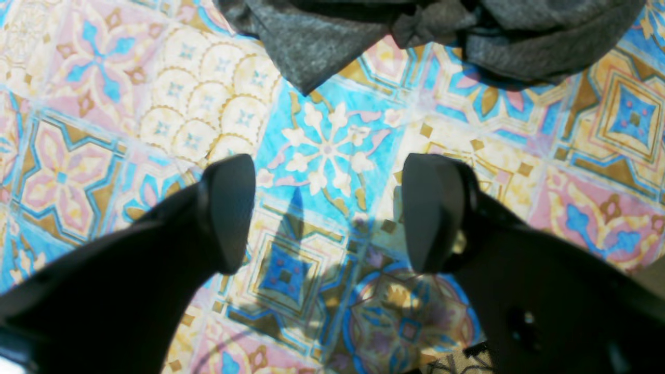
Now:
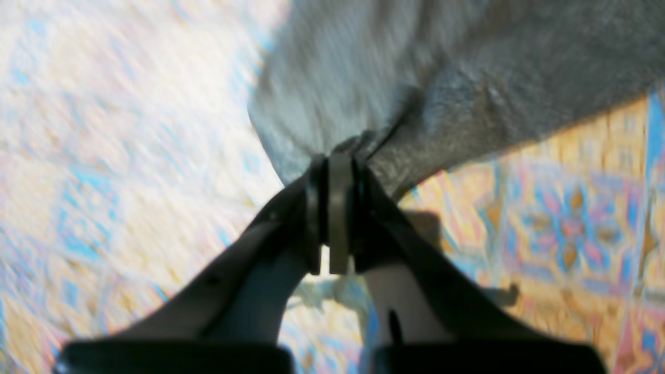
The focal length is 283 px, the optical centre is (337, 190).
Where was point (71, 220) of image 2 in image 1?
out of view
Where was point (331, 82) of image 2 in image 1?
out of view
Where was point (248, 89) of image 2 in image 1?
out of view
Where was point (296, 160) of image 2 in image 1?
out of view
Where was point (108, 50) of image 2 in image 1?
out of view
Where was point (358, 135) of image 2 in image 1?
out of view
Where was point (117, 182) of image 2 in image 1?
out of view
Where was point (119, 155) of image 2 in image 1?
out of view
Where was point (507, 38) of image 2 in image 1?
out of view
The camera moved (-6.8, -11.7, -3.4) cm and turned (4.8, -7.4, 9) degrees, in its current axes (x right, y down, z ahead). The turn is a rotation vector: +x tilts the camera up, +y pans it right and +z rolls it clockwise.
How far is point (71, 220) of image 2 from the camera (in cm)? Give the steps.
In image 1: out of view, so can't triangulate
Depth: about 31.2 cm
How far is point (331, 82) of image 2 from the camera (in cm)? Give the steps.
In image 1: out of view, so can't triangulate
Depth: about 24.9 cm
